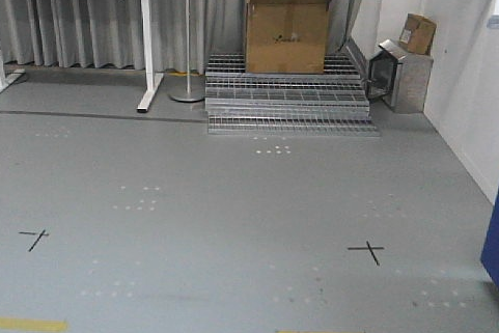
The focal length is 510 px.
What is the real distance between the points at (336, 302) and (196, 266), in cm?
53.0
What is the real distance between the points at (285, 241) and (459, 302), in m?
0.66
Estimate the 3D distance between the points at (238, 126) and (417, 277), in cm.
142.8
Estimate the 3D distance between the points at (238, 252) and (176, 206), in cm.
39.5
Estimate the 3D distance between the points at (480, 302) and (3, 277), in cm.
171.4
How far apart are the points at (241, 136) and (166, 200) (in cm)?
75.6
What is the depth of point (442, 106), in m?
2.86
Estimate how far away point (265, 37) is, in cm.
311.7
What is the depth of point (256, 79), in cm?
312.5
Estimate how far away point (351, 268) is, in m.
1.97
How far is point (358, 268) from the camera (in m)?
1.97
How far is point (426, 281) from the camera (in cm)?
187.1
